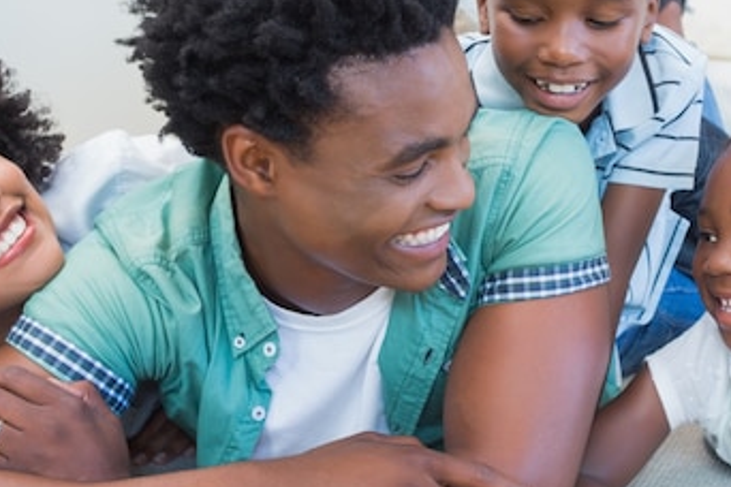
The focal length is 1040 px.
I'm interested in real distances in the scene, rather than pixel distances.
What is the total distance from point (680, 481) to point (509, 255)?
0.48 meters

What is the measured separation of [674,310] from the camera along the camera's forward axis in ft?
5.56

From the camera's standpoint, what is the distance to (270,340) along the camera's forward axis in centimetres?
109

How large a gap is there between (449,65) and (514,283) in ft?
0.78

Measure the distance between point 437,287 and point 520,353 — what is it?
0.12 m

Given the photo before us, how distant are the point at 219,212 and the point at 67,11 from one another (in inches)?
112

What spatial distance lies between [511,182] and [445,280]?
124 mm

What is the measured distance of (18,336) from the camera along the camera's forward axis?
1052 millimetres

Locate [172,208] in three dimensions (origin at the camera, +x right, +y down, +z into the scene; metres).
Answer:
(-0.21, -0.04, 1.13)

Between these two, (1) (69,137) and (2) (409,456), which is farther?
(1) (69,137)

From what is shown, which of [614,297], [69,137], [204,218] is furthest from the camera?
[69,137]

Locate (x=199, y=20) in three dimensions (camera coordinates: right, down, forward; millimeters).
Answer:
(-150, -204, 961)

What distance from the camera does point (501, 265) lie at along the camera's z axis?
1066 mm

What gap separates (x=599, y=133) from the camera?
1.41 metres

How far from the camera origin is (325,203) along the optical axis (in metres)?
0.97

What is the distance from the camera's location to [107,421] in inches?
41.4

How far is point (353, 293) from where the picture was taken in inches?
44.2

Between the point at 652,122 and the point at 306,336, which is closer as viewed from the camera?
the point at 306,336

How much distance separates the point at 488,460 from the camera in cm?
97

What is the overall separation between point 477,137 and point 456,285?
163 mm

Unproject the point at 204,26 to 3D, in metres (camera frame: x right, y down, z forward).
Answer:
(-0.14, -0.20, 0.95)

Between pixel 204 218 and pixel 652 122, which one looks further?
pixel 652 122

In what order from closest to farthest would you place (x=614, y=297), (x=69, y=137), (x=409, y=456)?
(x=409, y=456) → (x=614, y=297) → (x=69, y=137)
